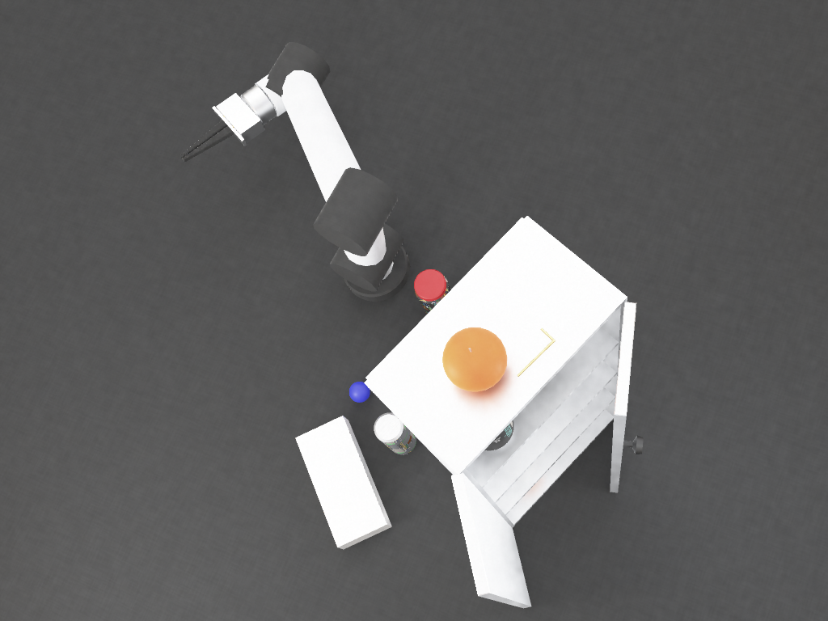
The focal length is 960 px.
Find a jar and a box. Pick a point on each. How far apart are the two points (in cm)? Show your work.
Jar: pixel (430, 289), depth ≈ 173.7 cm
Box: pixel (343, 483), depth ≈ 175.1 cm
Offset across the image ≈ 38.9 cm
Depth offset = 175.1 - 173.7 = 1.4 cm
Total distance = sqrt(offset across the image^2 + depth offset^2) = sqrt(38.9^2 + 1.4^2) = 38.9 cm
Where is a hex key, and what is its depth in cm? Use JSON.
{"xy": [540, 353], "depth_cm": 112.4}
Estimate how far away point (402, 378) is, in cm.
114.9
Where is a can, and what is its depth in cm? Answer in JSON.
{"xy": [394, 433], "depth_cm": 167.0}
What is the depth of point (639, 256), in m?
1.83
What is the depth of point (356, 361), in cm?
186.8
